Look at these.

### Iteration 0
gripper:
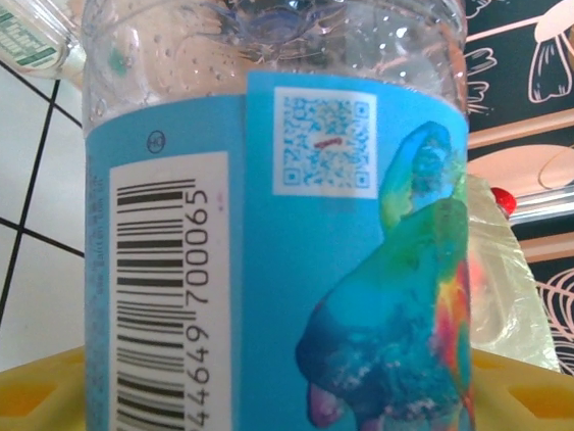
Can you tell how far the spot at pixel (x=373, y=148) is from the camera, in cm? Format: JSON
{"answer_cm": 5.6}
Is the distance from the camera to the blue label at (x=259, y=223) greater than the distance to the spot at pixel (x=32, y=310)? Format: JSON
{"answer": false}
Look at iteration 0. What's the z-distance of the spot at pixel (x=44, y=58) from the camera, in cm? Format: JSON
{"answer_cm": 24.5}

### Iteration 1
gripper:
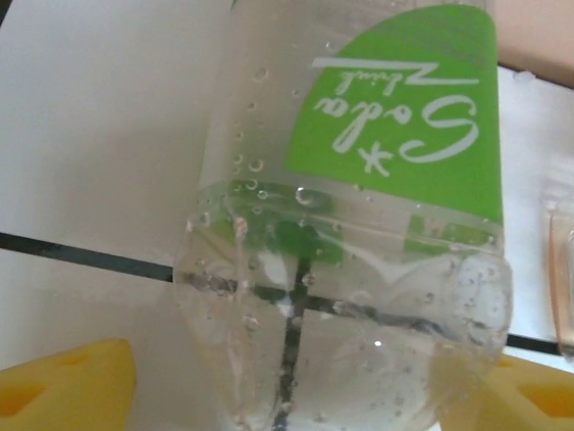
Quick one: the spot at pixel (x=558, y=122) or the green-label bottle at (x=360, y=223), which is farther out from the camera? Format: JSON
{"answer": "spot at pixel (x=558, y=122)"}
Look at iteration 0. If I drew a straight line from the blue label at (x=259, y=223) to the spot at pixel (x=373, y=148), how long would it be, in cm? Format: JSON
{"answer_cm": 1.9}
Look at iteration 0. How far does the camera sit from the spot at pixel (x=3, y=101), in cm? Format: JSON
{"answer_cm": 24.6}

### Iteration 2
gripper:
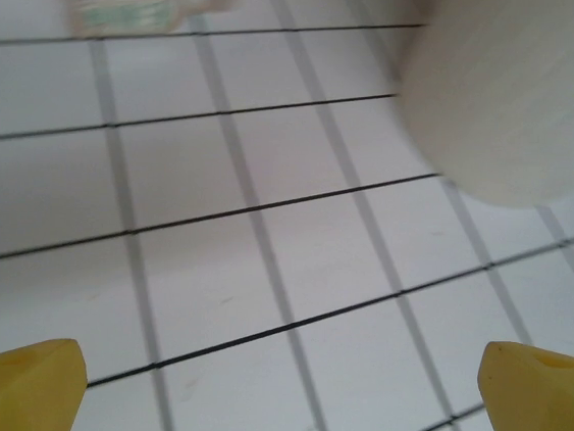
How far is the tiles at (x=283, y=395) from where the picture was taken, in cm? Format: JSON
{"answer_cm": 28.4}
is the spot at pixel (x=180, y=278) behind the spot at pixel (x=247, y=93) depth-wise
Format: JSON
{"answer": false}

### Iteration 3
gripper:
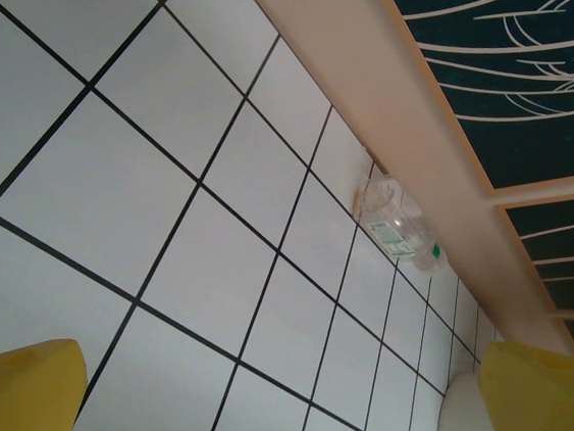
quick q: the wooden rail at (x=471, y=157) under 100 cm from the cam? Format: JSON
{"answer": true}
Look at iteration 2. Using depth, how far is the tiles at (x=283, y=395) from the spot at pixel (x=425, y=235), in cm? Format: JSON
{"answer_cm": 19.0}
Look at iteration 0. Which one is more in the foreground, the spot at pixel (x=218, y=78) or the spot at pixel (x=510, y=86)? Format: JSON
{"answer": "spot at pixel (x=218, y=78)"}
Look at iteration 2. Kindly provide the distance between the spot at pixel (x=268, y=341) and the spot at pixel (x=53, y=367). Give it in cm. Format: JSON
{"answer_cm": 22.6}
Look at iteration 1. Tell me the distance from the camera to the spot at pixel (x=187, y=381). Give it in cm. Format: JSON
{"answer_cm": 10.0}
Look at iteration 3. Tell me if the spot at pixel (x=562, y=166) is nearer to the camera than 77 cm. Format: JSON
{"answer": true}
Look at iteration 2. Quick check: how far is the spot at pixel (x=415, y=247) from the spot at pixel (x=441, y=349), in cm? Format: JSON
{"answer_cm": 8.8}
